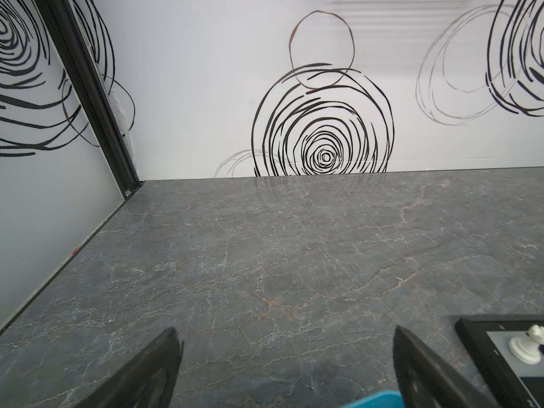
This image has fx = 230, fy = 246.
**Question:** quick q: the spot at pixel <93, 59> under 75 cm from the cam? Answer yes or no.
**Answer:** Yes.

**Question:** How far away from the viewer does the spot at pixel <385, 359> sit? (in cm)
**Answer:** Roughly 18.8 cm from the viewpoint.

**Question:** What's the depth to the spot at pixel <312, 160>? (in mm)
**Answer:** Somewhere near 516 mm.

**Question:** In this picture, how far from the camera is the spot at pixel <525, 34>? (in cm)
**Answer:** I'd estimate 39.1 cm.

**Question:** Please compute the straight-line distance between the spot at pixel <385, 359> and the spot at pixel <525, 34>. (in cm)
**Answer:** Just about 59.0 cm.

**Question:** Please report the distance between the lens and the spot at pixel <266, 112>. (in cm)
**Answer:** Maybe 47.4 cm.

